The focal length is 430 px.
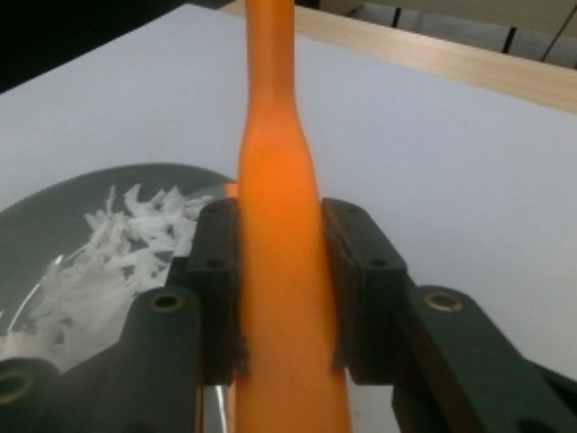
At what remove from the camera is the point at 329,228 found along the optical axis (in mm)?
103

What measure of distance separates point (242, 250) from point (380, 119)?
24.5 centimetres

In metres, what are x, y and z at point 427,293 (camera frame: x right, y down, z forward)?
(0.023, 0.013, 0.075)

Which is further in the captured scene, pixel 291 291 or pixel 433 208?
pixel 433 208

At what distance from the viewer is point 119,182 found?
237mm

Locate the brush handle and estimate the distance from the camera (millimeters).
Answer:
[279, 259], 95 millimeters

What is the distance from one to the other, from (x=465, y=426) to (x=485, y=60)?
0.42 meters

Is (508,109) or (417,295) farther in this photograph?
(508,109)

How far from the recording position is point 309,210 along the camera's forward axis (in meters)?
0.11

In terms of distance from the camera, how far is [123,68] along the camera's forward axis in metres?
0.41

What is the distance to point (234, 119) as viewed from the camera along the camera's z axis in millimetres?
330

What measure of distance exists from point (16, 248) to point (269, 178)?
0.547 feet

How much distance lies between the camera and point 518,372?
2.28 inches

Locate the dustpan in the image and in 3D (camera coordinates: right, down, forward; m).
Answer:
(22,259), at (-0.140, 0.023, 0.212)

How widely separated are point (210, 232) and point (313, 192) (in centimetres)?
3.7

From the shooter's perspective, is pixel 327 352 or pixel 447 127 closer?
pixel 327 352

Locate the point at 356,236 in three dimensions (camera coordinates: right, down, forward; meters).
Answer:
(0.014, 0.004, 0.092)

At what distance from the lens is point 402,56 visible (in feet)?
1.38

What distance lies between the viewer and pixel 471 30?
6.043 feet
